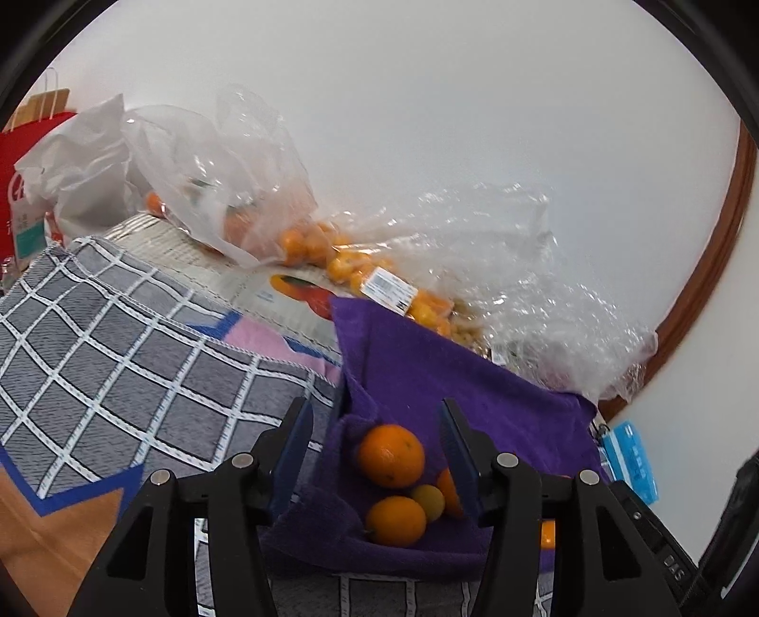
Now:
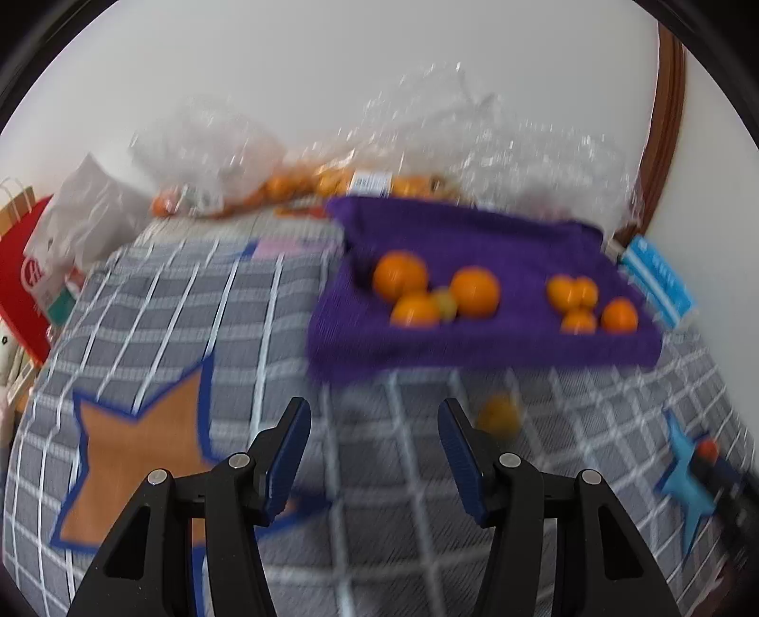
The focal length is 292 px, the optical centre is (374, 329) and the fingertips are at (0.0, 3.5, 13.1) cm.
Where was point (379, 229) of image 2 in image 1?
[383, 365]
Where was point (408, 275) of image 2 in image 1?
[403, 460]
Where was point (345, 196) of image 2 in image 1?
[357, 296]
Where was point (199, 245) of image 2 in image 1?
[172, 284]
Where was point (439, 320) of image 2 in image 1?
[421, 526]
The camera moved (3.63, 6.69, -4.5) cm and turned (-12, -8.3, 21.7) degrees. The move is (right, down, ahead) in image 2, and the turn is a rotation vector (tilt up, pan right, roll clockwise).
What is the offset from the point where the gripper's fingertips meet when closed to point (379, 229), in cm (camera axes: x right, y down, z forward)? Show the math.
In image 1: (383, 365)
Lens distortion: small
With the camera's turn undone = (383, 365) rotated by (12, 8.3, -21.7) degrees = (426, 291)
Shift in y = 291 - 229 = 62 px
Pixels from centre = 291 - 329 = -38 px
Depth = (focal length * move down - pixels from centre * move ahead) / shift = (292 * 6.69 - (-38) * (-4.5)) / 62 = (1953.48 - 171) / 62 = 1782.48 / 62 = 28.7 cm
Right of the camera ~ 0.5 cm
Down from the camera ~ -10.2 cm
Offset = (right, down, depth) - fingertips = (0.5, -10.2, 28.7) - (0.0, 3.5, 13.1) = (0.5, -13.7, 15.6) cm
Would the fingertips close on that exact spot? no
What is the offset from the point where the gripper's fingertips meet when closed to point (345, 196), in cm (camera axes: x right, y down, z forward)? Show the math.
In image 1: (357, 296)
Lens distortion: too large to triangulate
Estimated depth ~ 28.8 cm
Right of the camera ~ -3.1 cm
Down from the camera ~ -14.1 cm
Offset = (right, down, depth) - fingertips = (-3.1, -14.1, 28.8) - (0.0, 3.5, 13.1) = (-3.1, -17.6, 15.7) cm
Would the fingertips close on that exact spot? no
